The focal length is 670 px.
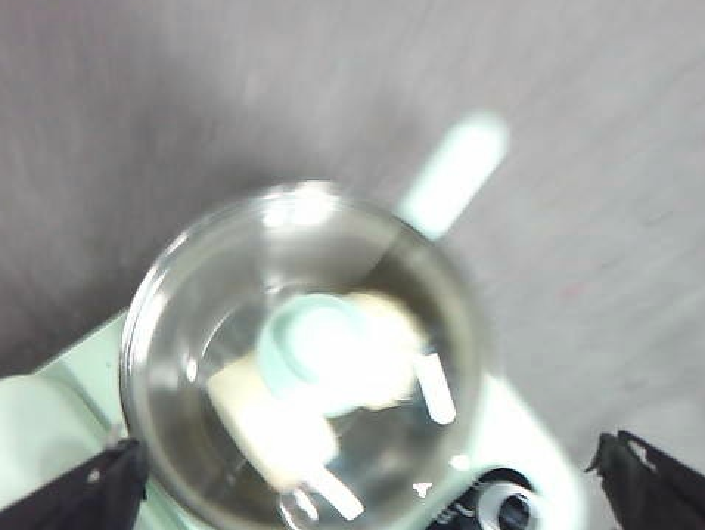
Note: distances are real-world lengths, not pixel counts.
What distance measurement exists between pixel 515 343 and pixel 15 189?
13.24 inches

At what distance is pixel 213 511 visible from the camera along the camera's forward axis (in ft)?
0.857

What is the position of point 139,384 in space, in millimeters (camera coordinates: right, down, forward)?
(-86, 48, 273)

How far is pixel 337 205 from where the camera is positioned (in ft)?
0.970

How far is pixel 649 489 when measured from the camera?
0.099 m

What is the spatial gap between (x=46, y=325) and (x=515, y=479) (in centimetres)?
28.9

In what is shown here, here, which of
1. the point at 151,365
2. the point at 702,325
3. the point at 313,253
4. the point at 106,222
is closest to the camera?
the point at 151,365

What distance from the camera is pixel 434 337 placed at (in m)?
0.284

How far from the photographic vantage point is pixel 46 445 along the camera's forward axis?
0.309m

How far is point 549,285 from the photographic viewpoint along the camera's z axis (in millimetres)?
463

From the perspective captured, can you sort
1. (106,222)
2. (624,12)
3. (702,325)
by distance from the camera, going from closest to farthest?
(106,222) → (702,325) → (624,12)

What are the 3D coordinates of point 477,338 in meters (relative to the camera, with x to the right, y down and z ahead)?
(0.054, 0.032, 0.285)

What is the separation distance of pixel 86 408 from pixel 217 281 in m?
0.099

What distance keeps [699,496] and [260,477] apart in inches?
8.72

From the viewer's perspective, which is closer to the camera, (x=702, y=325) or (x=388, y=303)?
(x=388, y=303)

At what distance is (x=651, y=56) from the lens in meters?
0.529

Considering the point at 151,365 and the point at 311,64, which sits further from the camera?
the point at 311,64

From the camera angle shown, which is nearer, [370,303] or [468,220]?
[370,303]

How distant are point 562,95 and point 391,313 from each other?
0.304 m

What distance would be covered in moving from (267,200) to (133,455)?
182 mm

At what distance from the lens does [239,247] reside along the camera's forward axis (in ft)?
0.965

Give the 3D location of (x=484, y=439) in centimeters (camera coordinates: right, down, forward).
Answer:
(7.3, 9.7, 36.5)

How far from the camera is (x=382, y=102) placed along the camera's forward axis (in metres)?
0.487
